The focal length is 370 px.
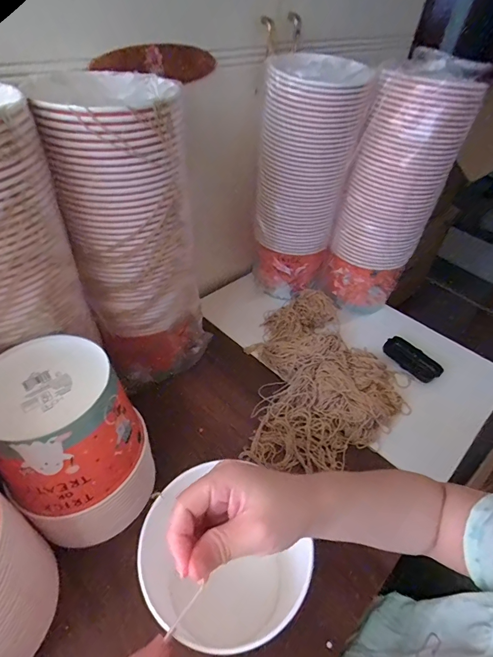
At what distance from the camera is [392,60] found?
63.7 centimetres

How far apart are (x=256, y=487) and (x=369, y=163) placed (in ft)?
1.935

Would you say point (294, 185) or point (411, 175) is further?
point (294, 185)

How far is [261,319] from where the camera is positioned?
2.526 feet

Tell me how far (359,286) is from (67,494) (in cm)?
62.6

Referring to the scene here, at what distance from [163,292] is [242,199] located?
1.070 ft

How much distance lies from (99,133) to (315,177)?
408 mm

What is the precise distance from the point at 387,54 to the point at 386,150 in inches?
7.21

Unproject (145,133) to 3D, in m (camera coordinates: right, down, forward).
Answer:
(-0.101, -0.196, 0.369)

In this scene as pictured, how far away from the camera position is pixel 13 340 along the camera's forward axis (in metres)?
0.398

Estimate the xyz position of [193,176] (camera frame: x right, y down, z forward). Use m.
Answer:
(-0.109, -0.314, 0.761)

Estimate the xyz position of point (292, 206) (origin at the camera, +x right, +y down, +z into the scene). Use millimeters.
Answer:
(88, -235, 709)

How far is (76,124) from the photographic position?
347 millimetres

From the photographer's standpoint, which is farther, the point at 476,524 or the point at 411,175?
the point at 411,175

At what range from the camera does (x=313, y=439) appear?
1.879ft

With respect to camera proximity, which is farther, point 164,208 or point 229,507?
point 164,208

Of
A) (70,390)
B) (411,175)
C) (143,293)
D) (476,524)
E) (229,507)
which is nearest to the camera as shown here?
(229,507)

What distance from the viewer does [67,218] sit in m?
0.416

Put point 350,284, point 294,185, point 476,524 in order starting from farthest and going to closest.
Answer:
point 350,284
point 294,185
point 476,524

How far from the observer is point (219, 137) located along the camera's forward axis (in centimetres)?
69.4

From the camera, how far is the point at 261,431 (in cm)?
58.0

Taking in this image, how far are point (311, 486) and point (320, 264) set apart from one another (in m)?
0.539

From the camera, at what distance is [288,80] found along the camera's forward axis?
1.768 ft
